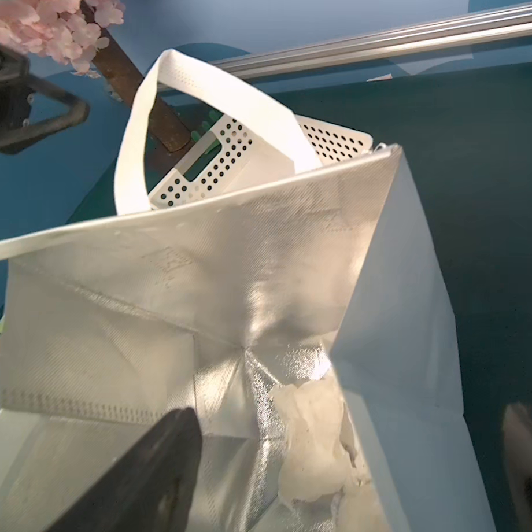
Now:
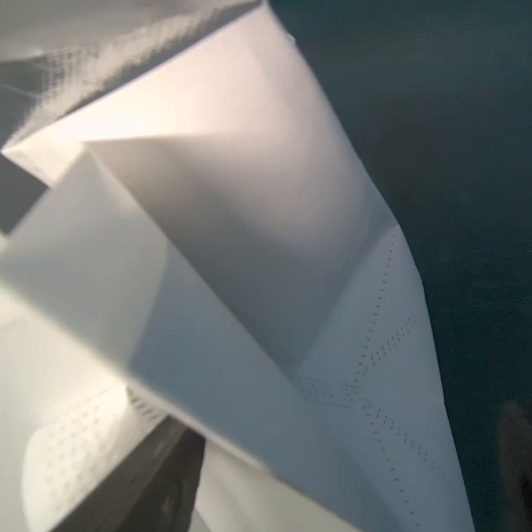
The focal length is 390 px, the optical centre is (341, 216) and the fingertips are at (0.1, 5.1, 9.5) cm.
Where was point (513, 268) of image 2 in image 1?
[525, 323]
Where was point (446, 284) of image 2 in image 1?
[472, 330]
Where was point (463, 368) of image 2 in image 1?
[482, 393]
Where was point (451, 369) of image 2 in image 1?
[473, 392]
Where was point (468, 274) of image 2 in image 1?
[491, 324]
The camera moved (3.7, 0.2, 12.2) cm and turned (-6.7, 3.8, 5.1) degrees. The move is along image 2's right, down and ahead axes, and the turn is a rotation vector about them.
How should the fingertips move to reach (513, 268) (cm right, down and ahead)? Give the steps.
Match in image 1: (525, 323)
Lens distortion: small
Without the rotation = (525, 323) rotated by (6.7, -3.8, -5.1) degrees = (497, 258)
Disparity in x = 497 − 513 = -16 px
Pixels from centre = 497 − 341 = 156 px
Depth = (focal length × move right − pixels from centre × move ahead) / disparity = (390 × 3.7 − 156 × 12.2) / (-16) = (1443 − 1903.2) / (-16) = -460.2 / (-16) = 28.8 cm
Right of the camera ≈ 12.7 cm
Down from the camera ≈ 3.6 cm
From the fingertips = (right, down, depth) − fingertips = (12.7, 3.6, 28.8) − (0.1, 5.1, 9.5) = (12.6, -1.5, 19.3) cm
Is that point where the fingertips would close? no
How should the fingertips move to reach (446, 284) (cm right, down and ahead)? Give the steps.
Match in image 1: (472, 330)
Lens distortion: small, but non-square pixels can throw off triangulation
Estimated depth ≈ 29.2 cm
Right of the camera ≈ 7.8 cm
Down from the camera ≈ 4.8 cm
From the fingertips = (right, down, depth) − fingertips = (7.8, 4.8, 29.2) − (0.1, 5.1, 9.5) = (7.7, -0.3, 19.7) cm
Is that point where the fingertips would close? no
